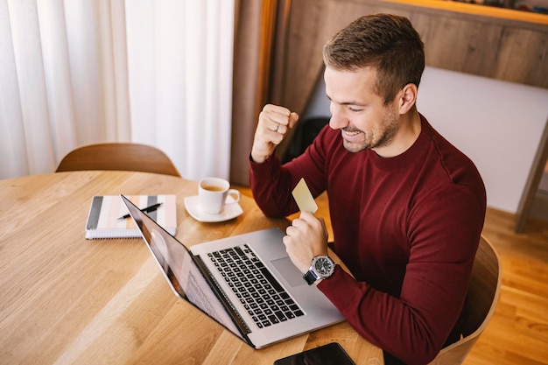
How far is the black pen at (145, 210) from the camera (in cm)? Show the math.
Edge pixels: (117, 219), (161, 205)
Actual size across the line of sight ≈ 12.0 cm
Apparent size = sqrt((161 - 117)^2 + (219 - 205)^2) = 46 px
Focal length ≈ 490 px
Depth = focal length * actual size / apparent size = 490 * 12.0 / 46 = 127.8 cm
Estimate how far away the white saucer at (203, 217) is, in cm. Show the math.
Edge pixels: (183, 203), (243, 212)
Actual size across the line of sight ≈ 16.1 cm
Apparent size = sqrt((243 - 183)^2 + (212 - 203)^2) = 61 px
Depth = focal length * actual size / apparent size = 490 * 16.1 / 61 = 129.3 cm
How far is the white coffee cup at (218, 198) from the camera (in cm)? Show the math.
Edge pixels: (197, 195), (240, 195)
Actual size across the line of sight ≈ 11.2 cm
Apparent size = 240 - 197 = 43 px
Depth = focal length * actual size / apparent size = 490 * 11.2 / 43 = 127.6 cm
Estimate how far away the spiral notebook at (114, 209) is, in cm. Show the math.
Edge pixels: (87, 217), (176, 214)
Actual size across the line of sight ≈ 22.6 cm
Apparent size = sqrt((176 - 87)^2 + (217 - 214)^2) = 89 px
Depth = focal length * actual size / apparent size = 490 * 22.6 / 89 = 124.4 cm
